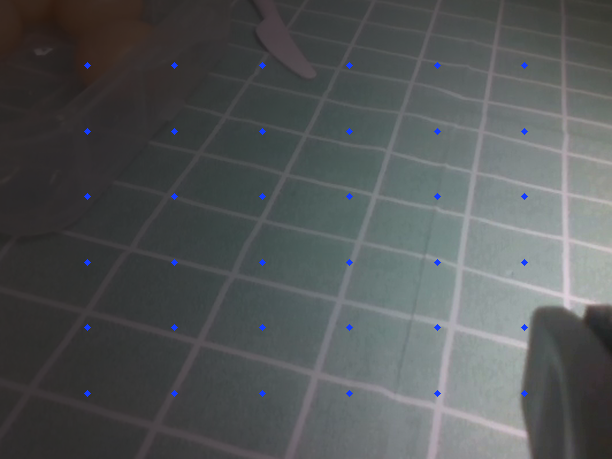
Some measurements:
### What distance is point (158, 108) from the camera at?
368 millimetres

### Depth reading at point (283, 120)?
399 millimetres

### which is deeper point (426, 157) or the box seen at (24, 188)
point (426, 157)

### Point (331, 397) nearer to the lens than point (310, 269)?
yes

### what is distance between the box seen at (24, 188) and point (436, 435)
193 millimetres

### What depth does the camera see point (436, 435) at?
249 millimetres

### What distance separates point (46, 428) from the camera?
246 millimetres

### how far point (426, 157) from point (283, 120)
84 millimetres

